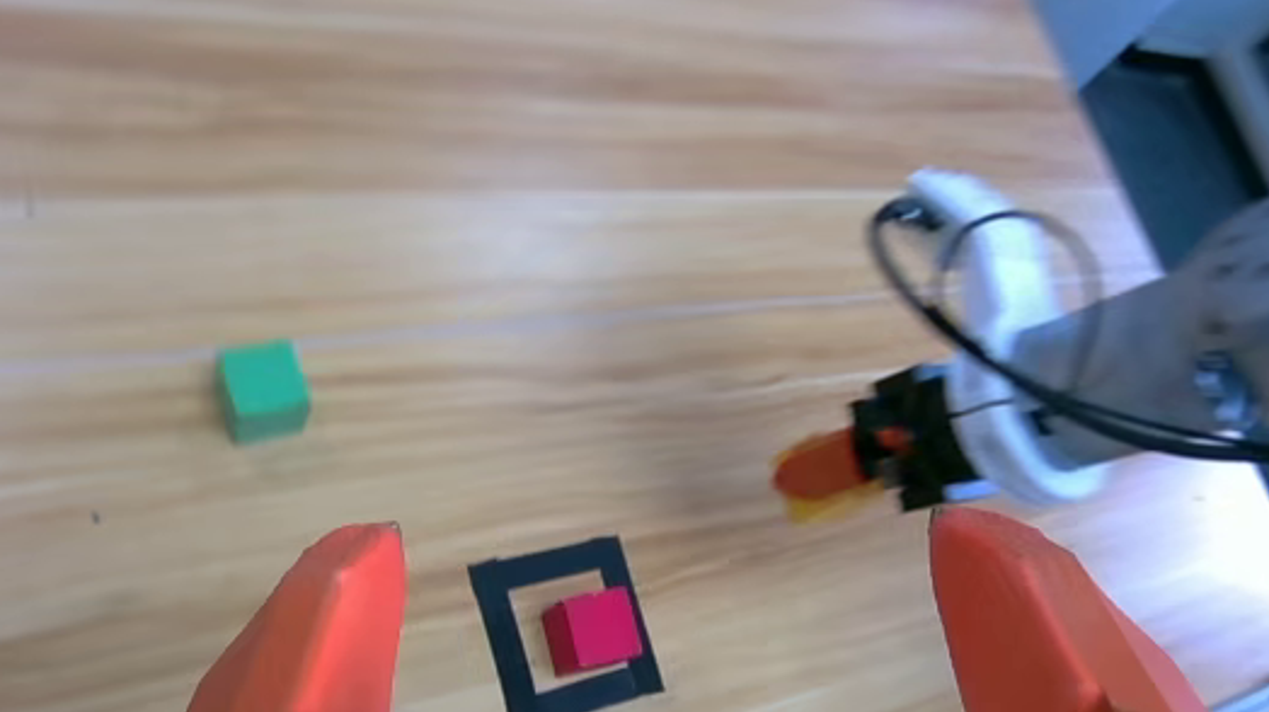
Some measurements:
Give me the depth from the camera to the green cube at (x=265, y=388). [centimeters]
50.9 centimetres

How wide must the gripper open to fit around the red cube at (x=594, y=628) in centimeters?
5.2 centimetres

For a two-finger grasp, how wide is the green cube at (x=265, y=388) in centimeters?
5.1 centimetres

